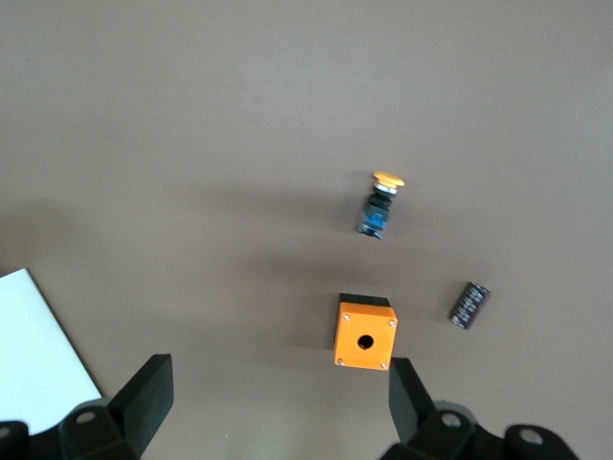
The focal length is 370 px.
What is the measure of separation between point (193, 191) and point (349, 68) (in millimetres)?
258

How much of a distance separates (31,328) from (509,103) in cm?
72.7

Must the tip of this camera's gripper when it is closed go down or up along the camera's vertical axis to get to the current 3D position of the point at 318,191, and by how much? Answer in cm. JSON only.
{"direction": "up", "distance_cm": 11.4}

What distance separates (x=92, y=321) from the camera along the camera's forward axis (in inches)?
22.08

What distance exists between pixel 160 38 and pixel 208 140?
134 mm

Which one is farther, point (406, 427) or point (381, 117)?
point (381, 117)

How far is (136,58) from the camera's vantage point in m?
0.464

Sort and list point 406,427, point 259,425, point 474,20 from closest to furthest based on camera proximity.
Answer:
point 406,427 < point 474,20 < point 259,425

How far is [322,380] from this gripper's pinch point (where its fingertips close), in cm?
44.7

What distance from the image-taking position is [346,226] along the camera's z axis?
1.679 feet

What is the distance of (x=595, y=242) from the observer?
0.507 meters

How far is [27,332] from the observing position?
0.529 metres

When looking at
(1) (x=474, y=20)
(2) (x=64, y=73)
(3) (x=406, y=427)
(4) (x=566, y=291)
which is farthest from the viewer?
(4) (x=566, y=291)

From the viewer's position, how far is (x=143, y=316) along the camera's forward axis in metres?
0.556

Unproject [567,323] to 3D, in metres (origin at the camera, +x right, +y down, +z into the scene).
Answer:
(0.380, 0.135, 0.539)

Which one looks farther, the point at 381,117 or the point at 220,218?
the point at 220,218

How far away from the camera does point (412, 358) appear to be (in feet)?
1.841

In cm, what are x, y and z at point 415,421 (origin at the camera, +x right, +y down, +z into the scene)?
(3.4, 6.0, 11.6)

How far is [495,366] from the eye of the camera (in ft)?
1.839

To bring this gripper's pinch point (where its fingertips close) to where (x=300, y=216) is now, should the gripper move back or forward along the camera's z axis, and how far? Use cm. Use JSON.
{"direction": "forward", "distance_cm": 34.6}

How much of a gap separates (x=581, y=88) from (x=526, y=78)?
71 millimetres

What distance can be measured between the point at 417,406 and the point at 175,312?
50.0cm

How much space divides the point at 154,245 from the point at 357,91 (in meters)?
0.349

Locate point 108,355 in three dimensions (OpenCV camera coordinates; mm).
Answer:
(-313, 193, 575)

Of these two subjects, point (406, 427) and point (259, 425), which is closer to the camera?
point (406, 427)

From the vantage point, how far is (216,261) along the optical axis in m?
0.530

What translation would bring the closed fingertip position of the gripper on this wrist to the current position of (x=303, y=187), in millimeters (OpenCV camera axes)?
(3, -119, 336)
